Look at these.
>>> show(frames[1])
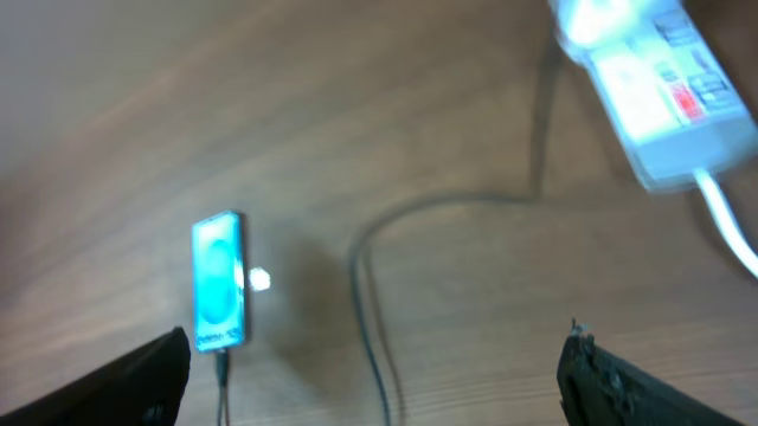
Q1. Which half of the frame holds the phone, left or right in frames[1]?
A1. left

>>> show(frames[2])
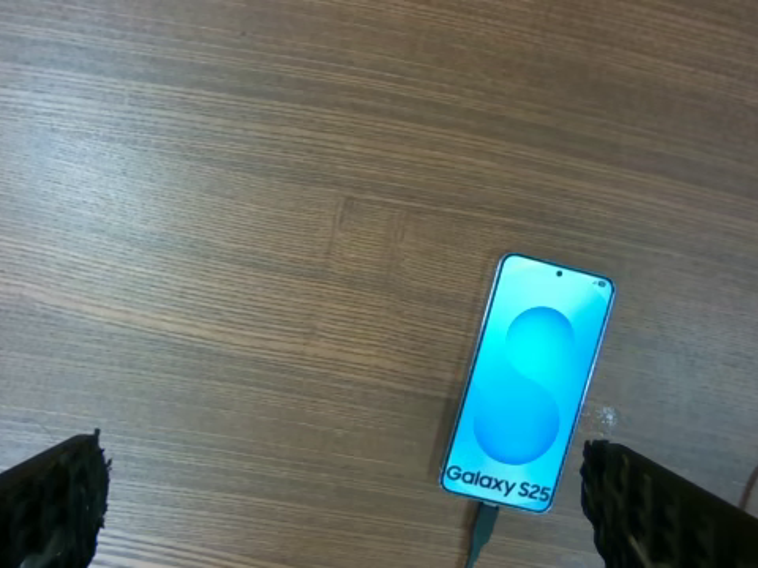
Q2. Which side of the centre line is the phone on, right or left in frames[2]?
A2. right

